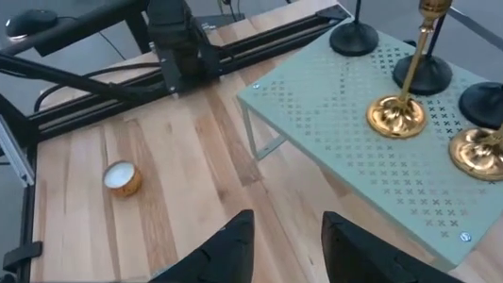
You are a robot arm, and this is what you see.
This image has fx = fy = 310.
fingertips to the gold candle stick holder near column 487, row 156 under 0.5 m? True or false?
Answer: True
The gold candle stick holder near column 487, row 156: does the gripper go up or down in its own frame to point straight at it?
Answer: Down
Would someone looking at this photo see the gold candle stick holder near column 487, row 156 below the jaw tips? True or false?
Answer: False
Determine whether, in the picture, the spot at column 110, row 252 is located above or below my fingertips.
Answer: Below
